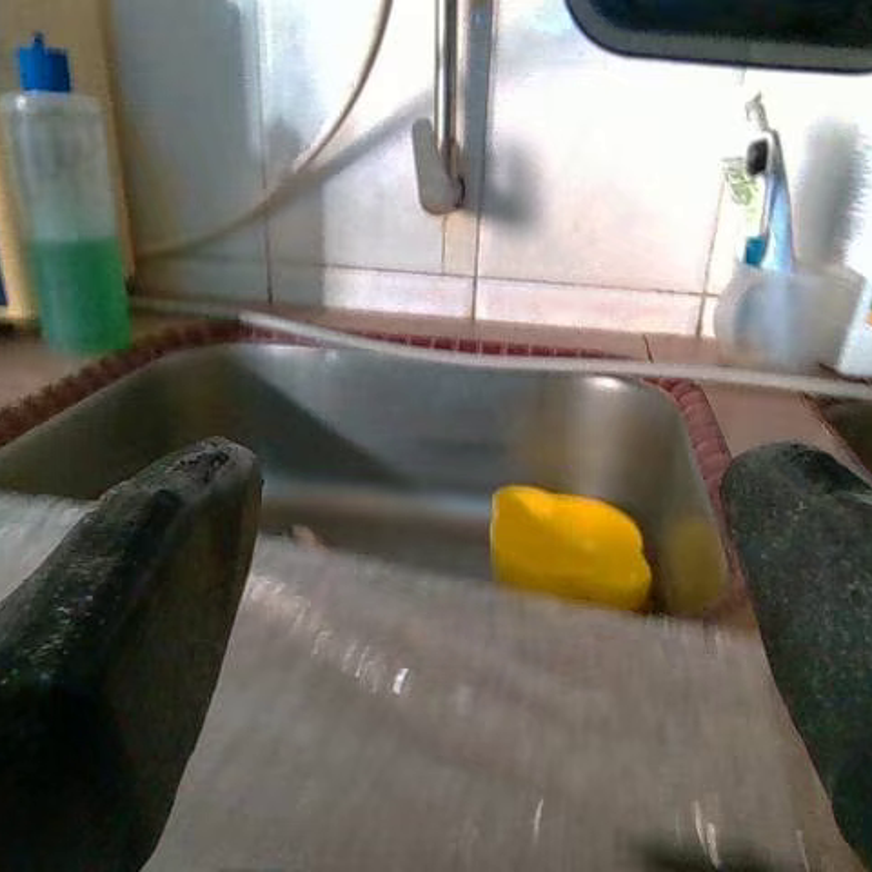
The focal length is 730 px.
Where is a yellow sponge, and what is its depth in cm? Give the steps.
Pixel: (571, 547)
Opposite edges: (489, 532), (648, 562)
Apparent span = √((648 - 489)² + (562 - 532)²) = 162 px
Physical span ≈ 11.2 cm
Depth = focal length · physical span / apparent span = 730 · 11.2 / 162 = 50.5 cm
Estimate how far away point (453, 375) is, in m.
0.57
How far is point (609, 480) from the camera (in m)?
0.56
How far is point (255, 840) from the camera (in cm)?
17.1
